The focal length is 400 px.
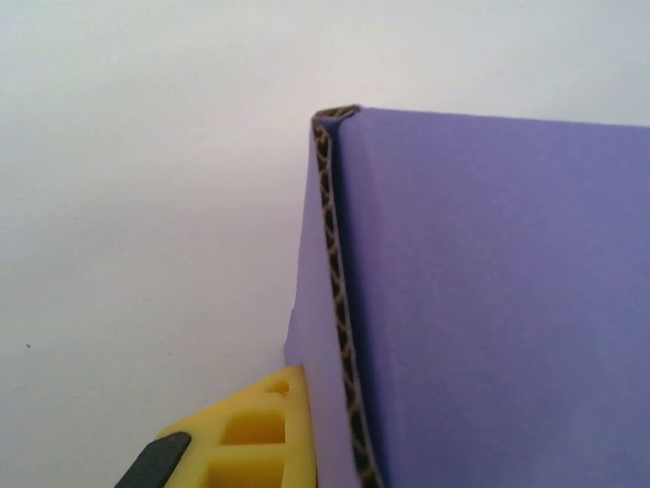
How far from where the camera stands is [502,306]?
6.2 cm

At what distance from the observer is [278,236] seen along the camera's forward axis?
151 millimetres

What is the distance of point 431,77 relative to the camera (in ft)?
0.66

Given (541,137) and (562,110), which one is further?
(562,110)

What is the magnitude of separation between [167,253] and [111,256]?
0.74 inches

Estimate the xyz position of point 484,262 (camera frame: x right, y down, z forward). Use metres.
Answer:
(0.027, 0.003, 0.065)

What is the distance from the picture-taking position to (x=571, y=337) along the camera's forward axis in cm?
6.1

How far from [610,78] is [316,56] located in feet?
0.55

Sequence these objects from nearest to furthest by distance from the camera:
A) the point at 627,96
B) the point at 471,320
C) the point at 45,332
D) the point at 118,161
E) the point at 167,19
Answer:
the point at 471,320
the point at 45,332
the point at 118,161
the point at 167,19
the point at 627,96

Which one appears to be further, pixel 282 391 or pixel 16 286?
pixel 16 286

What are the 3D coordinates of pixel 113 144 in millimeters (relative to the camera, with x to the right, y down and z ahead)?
(-83, -40, 158)

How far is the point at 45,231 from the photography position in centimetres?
13.9

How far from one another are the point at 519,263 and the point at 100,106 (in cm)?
17.2

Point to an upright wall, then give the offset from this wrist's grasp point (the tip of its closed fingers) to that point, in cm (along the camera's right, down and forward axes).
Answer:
[488, 306], offset (2.4, -2.5, -3.1)

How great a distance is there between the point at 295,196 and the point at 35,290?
0.10 m

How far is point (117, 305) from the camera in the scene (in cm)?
13.1

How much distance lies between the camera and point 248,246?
14.7 centimetres

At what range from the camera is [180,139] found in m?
0.16
